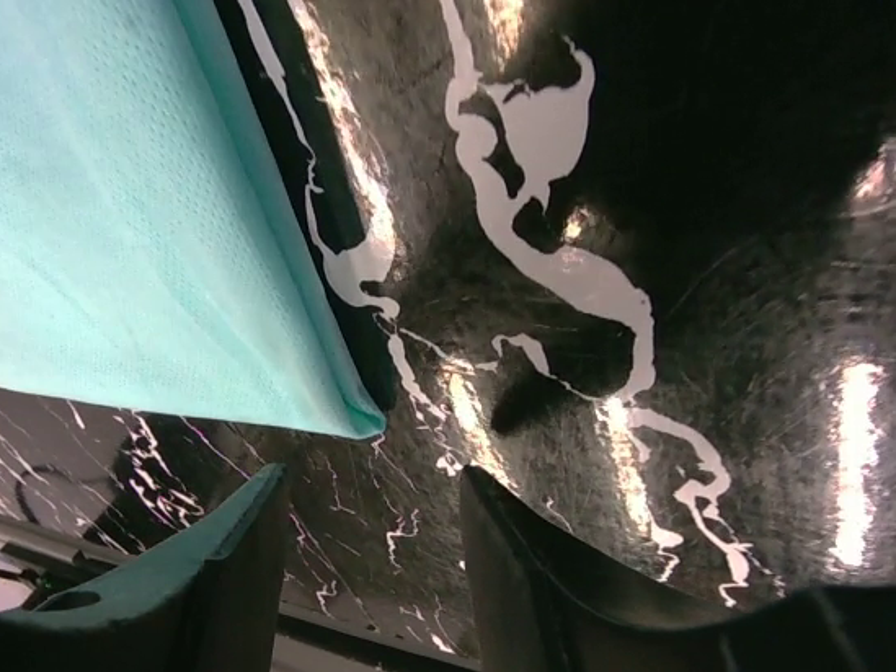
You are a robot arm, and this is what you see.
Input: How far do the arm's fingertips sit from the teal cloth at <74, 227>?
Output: 8.7 centimeters
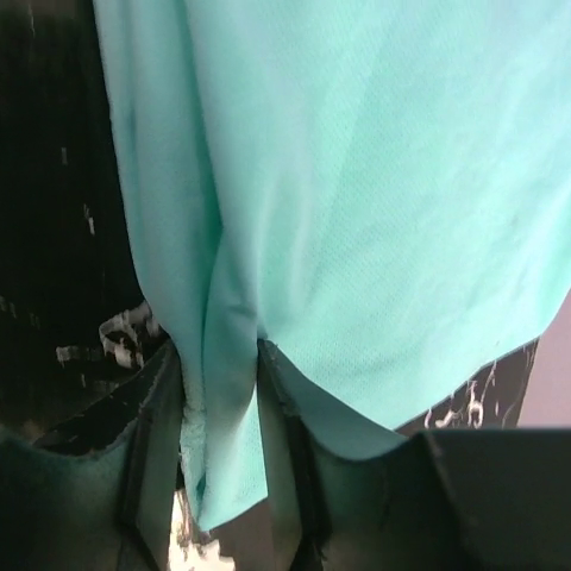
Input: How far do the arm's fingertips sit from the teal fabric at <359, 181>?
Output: 8.1 centimeters
